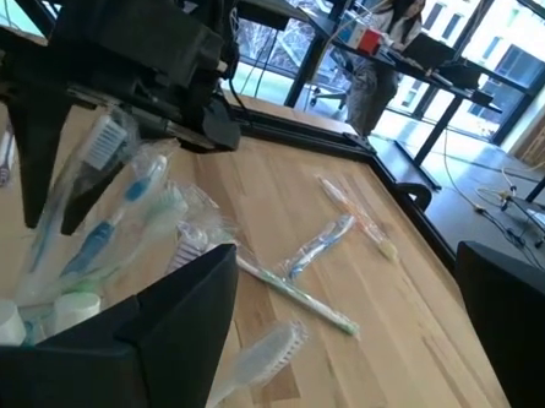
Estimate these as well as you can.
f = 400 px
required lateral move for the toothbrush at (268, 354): left
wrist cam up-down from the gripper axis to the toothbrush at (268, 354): down by 0.076 m
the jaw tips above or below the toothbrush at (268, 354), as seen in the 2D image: above
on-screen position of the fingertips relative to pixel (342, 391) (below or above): above
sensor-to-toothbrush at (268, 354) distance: 0.177 m
